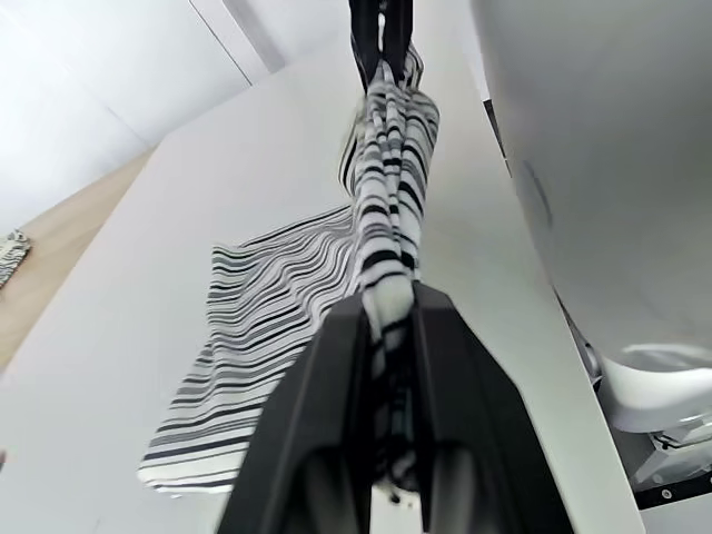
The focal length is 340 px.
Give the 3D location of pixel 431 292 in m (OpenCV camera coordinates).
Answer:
(0.015, 0.002, 0.080)

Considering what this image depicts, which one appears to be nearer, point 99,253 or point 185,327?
point 185,327

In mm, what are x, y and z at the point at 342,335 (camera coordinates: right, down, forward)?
(-6, 11, 70)

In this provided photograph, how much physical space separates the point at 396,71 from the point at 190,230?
36.9 cm

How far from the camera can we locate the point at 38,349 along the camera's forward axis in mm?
412

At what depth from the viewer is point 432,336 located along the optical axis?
0.218 feet

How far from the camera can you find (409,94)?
13.6 cm

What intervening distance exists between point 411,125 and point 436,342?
95 mm

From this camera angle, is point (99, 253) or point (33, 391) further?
point (99, 253)

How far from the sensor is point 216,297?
11.50 inches

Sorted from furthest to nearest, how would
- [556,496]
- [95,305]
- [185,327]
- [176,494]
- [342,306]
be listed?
[95,305], [185,327], [176,494], [342,306], [556,496]

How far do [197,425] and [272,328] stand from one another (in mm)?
73

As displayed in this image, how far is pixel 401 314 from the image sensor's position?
76 millimetres

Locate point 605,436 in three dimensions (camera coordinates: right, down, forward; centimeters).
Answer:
(10.1, 6.6, 14.5)

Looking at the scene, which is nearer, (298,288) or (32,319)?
(298,288)

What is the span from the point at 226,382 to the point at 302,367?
0.182 m

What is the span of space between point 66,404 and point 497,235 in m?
0.423

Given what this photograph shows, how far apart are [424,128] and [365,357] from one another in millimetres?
98

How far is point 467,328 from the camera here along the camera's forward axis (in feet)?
0.224

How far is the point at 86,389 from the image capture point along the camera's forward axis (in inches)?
12.82

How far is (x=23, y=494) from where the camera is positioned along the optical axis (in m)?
0.277

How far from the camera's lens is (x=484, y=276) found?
8.48 inches

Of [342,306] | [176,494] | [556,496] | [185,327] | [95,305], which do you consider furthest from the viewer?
[95,305]
